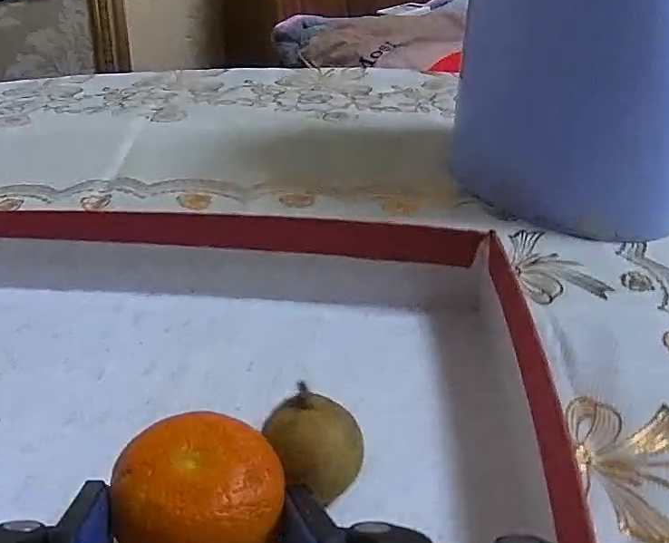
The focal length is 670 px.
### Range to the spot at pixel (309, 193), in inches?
Approx. 14.2in.

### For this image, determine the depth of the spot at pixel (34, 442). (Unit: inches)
Approx. 7.5in.

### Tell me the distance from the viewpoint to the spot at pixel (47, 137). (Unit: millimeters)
Approx. 433mm.

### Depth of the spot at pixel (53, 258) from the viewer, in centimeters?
Approx. 25.8cm.

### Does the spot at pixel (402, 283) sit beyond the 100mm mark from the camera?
Yep.

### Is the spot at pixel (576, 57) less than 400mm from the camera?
Yep.

